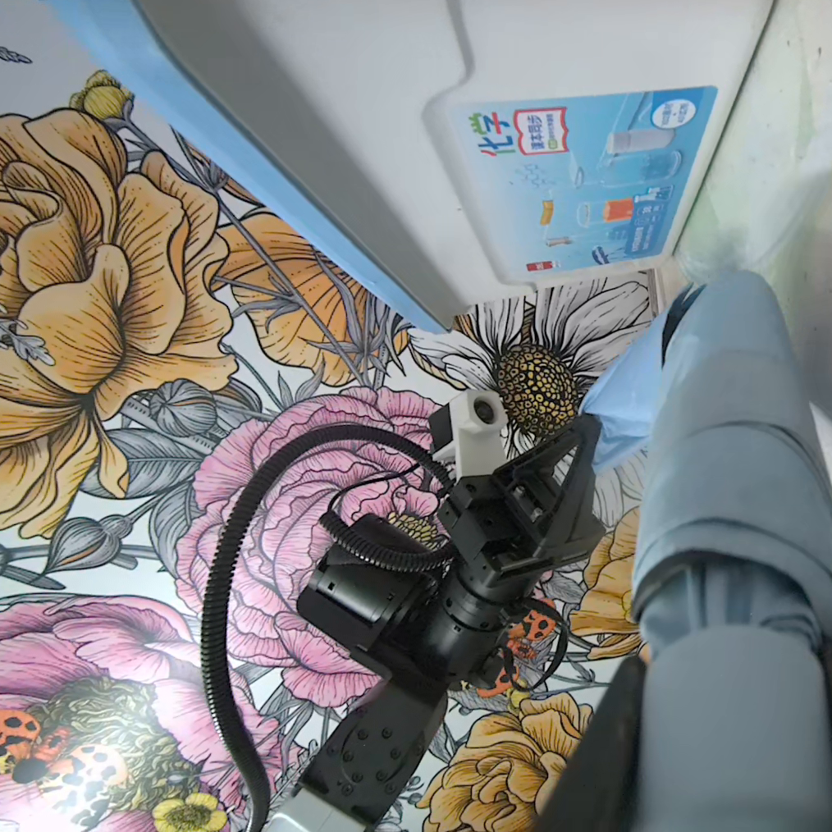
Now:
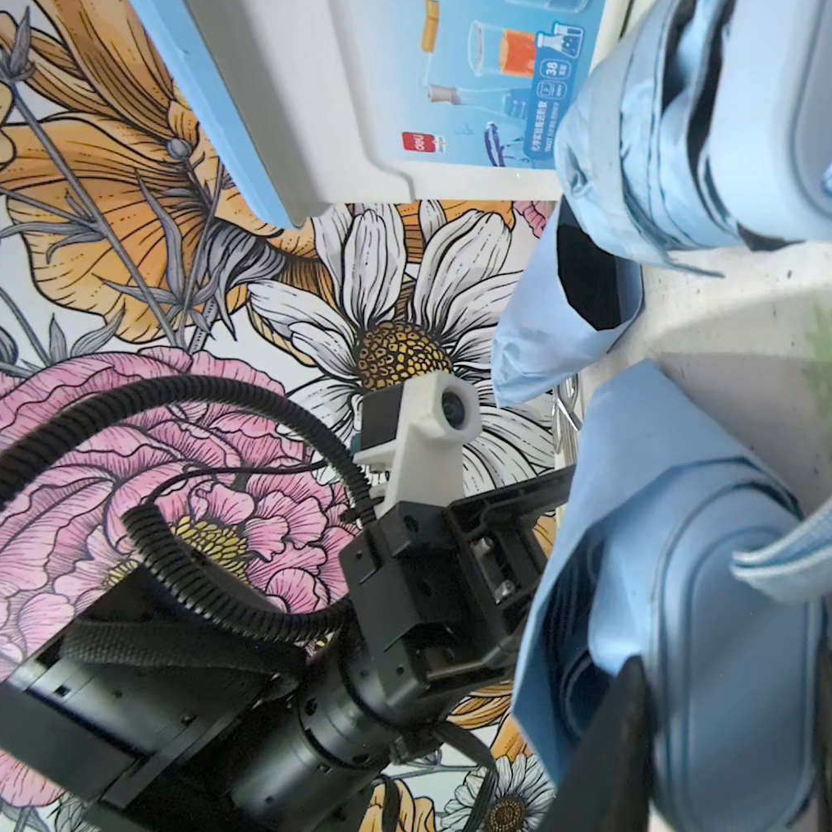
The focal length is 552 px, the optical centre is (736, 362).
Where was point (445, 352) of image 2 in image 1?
[565, 365]
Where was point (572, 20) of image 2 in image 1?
[663, 183]
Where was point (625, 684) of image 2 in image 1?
moved
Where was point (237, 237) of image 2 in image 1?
hidden
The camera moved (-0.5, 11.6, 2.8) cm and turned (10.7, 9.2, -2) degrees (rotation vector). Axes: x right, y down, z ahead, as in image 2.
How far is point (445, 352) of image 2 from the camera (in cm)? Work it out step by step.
In image 1: (565, 365)
Lens distortion: small
With the camera's turn undone = (565, 365) rotated by (-10.7, -9.2, 2) degrees = (455, 465)
Disparity in y = 465 - 352 = 113 px
Pixels from centre = 465 - 362 = 103 px
Depth = (focal length * move down - pixels from centre * move ahead) / disparity = (552 * 11.6 - 103 * 2.8) / 113 = (6403.2 - 288.4) / 113 = 6114.8 / 113 = 54.1 cm
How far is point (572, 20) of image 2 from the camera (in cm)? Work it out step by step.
In image 1: (663, 183)
Lens distortion: small, but non-square pixels can throw off triangulation
Depth: about 26.0 cm
